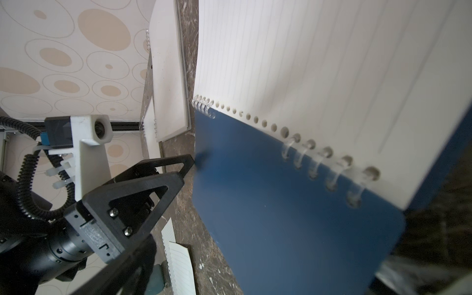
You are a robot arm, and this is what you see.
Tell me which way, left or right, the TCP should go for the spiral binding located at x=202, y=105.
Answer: left
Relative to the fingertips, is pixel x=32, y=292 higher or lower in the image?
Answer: lower
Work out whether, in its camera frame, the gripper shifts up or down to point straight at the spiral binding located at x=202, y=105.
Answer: up
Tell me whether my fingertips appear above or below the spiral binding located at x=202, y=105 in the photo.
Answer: below
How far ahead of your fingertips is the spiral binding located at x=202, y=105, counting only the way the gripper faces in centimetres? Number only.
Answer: 13.6
